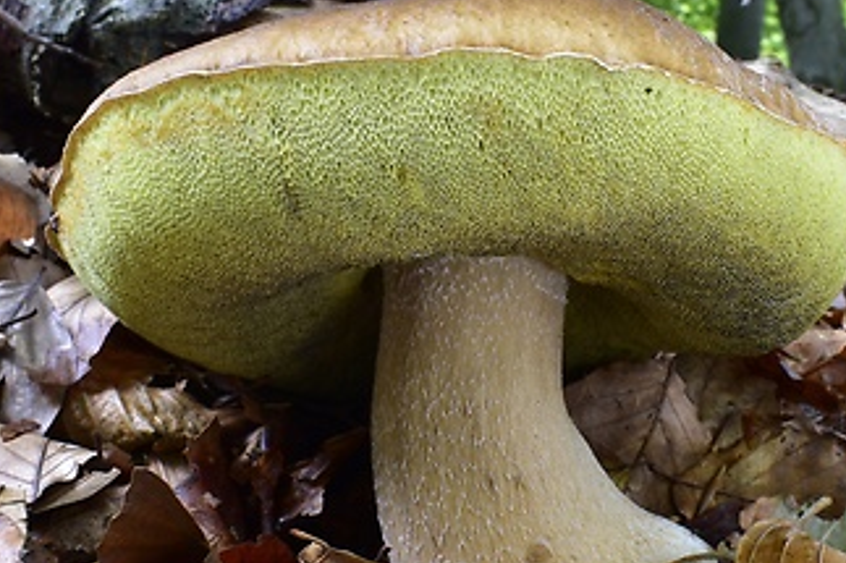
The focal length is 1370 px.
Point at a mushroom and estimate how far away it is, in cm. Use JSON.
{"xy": [470, 250], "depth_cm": 28.8}
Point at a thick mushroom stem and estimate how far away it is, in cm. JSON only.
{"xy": [504, 462], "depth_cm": 30.3}
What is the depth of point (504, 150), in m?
0.25
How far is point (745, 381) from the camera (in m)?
0.39
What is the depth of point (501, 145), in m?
0.25
